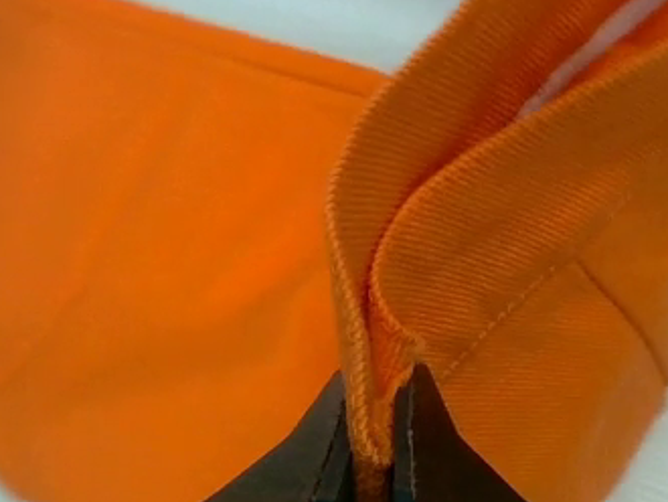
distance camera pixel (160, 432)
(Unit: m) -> 0.384 meters
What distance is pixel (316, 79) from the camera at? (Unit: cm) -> 43.4 centimeters
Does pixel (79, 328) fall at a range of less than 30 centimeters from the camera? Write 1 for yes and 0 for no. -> 0
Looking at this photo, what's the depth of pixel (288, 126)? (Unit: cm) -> 42.8 centimeters
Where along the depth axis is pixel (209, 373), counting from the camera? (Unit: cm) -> 38.8 centimeters
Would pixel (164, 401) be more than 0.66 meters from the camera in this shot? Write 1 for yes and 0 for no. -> 0
